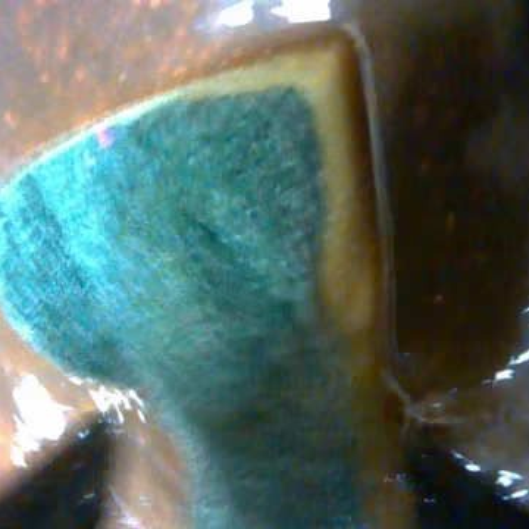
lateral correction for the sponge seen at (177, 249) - left
